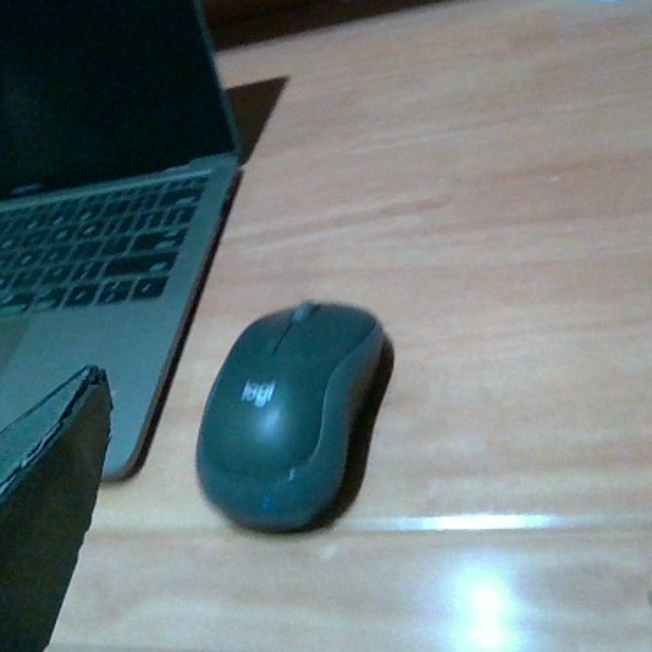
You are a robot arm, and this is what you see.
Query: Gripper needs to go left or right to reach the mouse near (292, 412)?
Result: Left
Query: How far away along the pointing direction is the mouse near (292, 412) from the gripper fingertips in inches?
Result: 3.6 inches
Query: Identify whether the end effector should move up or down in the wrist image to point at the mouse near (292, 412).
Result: Down
